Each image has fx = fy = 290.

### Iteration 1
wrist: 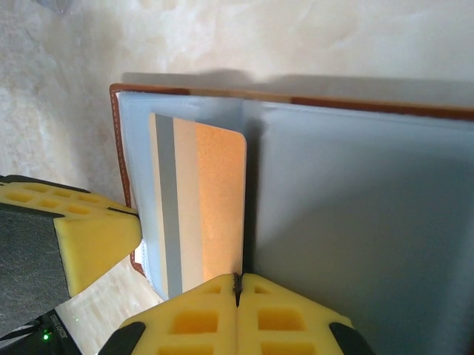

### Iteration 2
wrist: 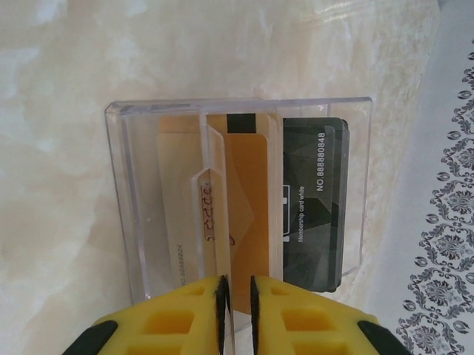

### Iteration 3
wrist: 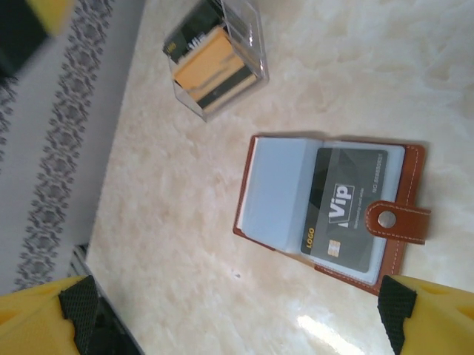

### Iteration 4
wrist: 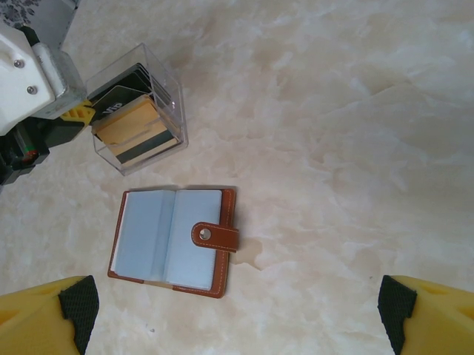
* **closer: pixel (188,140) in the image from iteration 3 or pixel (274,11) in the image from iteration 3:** Pixel (274,11) in the image from iteration 3.
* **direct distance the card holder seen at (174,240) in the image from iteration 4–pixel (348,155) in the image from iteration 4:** 187 mm.
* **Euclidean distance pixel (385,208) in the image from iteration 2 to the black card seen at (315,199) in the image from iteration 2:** 287 mm.
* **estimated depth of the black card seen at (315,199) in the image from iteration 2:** 137 mm.
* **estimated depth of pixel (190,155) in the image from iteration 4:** 337 mm.
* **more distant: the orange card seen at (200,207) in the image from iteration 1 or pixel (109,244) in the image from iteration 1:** Pixel (109,244) in the image from iteration 1.
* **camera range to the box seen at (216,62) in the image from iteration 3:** 304 mm.
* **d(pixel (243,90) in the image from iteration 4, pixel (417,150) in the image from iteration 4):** 185 mm.
